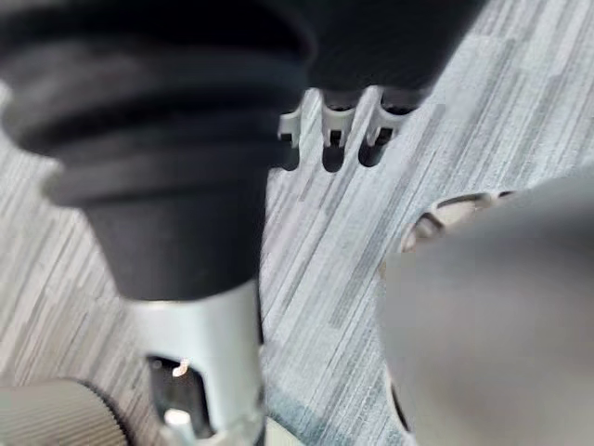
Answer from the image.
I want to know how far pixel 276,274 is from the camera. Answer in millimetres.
The camera is 660 mm from pixel 276,274.

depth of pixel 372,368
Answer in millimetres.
Looks like 544 mm.

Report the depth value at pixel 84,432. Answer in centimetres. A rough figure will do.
The depth is 65 cm.

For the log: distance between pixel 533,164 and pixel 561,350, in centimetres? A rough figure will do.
That's roughly 55 cm.

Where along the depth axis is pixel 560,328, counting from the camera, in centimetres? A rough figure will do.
Depth: 12 cm.

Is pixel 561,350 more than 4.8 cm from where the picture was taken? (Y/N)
Y

